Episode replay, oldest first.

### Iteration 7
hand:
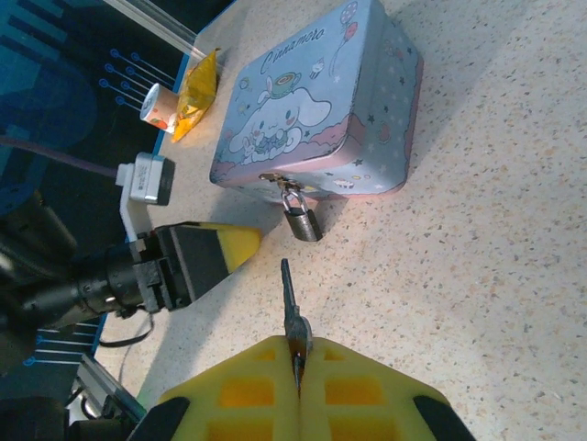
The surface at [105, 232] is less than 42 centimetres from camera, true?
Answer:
No
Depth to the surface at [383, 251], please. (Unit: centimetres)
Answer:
Roughly 26.5 centimetres

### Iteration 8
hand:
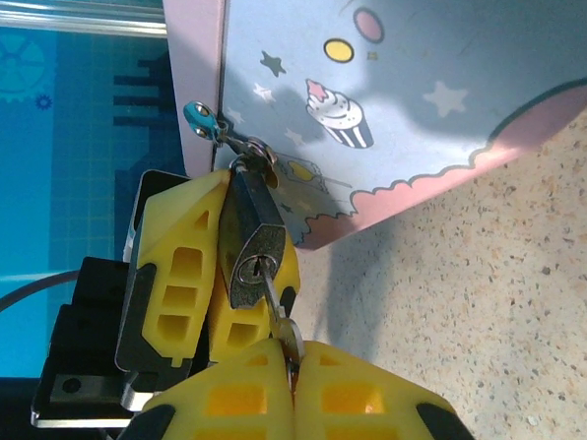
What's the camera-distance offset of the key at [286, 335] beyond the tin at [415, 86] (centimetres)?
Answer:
Roughly 2.3 centimetres

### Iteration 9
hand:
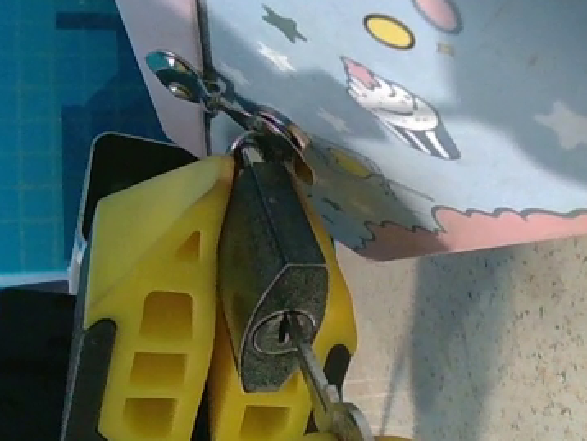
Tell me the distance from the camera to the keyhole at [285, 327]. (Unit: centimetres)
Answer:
Roughly 11.1 centimetres

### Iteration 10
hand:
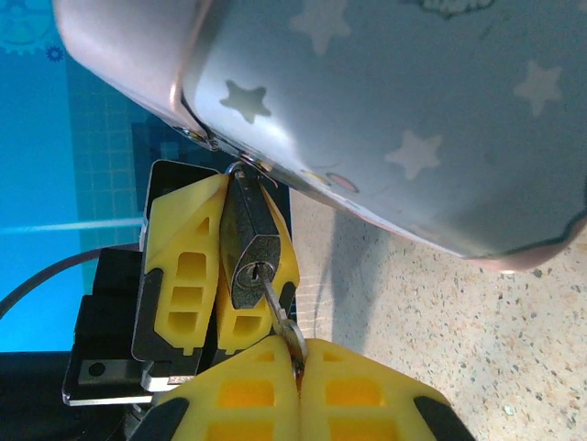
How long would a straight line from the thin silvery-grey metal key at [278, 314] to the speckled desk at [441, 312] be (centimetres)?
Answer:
Roughly 13.1 centimetres
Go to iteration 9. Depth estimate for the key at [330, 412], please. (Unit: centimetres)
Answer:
Roughly 9.2 centimetres

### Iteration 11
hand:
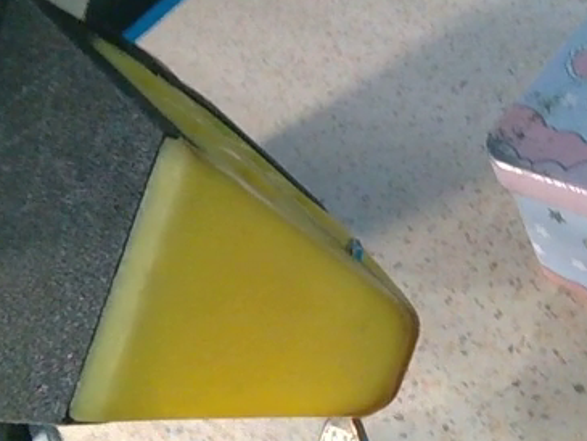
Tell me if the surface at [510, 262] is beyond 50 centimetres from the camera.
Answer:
No
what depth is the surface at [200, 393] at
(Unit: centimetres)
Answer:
Roughly 7.3 centimetres
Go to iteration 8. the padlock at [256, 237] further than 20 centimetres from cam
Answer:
No

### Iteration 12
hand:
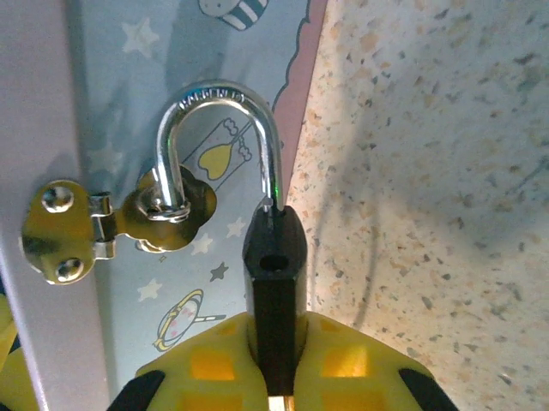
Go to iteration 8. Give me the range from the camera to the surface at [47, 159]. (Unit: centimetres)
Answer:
Roughly 70.8 centimetres
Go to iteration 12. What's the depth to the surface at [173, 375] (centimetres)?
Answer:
Roughly 6.5 centimetres
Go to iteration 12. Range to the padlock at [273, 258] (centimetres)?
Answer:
Roughly 6.8 centimetres
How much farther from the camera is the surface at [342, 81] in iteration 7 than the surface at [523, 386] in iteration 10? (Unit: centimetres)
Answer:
9.8 centimetres
